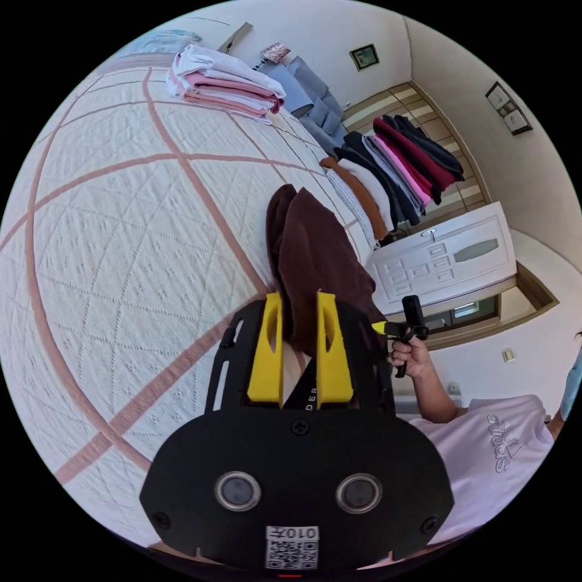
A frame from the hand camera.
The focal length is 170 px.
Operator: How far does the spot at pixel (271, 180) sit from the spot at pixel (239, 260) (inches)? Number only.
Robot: 8.0
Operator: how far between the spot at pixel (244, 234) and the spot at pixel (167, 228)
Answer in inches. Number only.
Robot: 3.6
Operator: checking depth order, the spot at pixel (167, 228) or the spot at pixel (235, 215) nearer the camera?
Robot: spot at pixel (167, 228)
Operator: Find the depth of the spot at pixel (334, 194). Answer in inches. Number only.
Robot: 21.5
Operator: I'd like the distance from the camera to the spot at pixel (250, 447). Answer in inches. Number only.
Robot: 1.6
